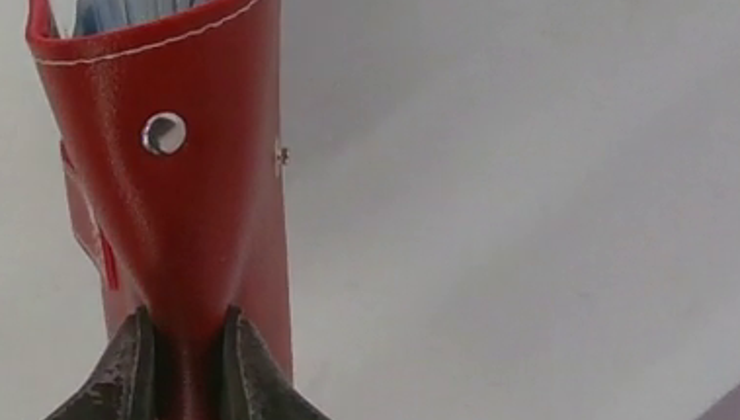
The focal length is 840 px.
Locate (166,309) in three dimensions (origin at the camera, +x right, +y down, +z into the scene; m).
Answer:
(-0.033, 0.016, 0.134)

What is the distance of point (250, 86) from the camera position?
13.1 cm

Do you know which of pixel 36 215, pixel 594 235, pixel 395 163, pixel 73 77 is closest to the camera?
pixel 73 77

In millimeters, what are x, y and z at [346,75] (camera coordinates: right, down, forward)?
(-8, -38, 241)

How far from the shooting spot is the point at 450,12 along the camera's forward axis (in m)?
0.252

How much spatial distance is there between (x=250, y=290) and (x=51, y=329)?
0.108m

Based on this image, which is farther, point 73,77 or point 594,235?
point 594,235

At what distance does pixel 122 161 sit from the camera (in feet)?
0.408

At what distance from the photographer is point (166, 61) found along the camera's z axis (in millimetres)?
120

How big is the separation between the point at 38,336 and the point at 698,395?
13.18 inches

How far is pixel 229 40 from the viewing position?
0.125 metres

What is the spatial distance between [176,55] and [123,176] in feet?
0.067

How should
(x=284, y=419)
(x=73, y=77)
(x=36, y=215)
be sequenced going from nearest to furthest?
(x=284, y=419)
(x=73, y=77)
(x=36, y=215)

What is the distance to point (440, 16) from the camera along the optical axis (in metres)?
0.250

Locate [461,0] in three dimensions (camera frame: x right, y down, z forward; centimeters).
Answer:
(2.5, -6.0, 25.2)

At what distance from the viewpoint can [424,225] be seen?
0.286m

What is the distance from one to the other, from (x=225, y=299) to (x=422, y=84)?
137 mm

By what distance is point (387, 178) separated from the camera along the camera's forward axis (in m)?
0.268

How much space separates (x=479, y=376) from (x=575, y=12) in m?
0.142

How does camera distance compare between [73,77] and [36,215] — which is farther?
[36,215]

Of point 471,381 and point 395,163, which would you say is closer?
point 395,163

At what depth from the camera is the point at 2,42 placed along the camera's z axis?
0.183 metres
